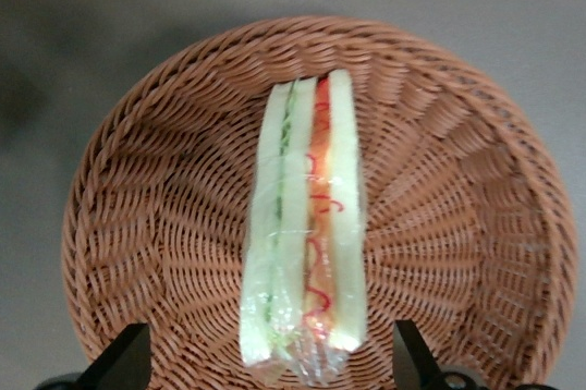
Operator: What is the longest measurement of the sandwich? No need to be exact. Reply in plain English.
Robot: It comes to about 150 millimeters.
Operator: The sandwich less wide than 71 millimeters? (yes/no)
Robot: yes
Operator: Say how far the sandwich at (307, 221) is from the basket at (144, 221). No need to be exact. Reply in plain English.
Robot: approx 119 millimeters
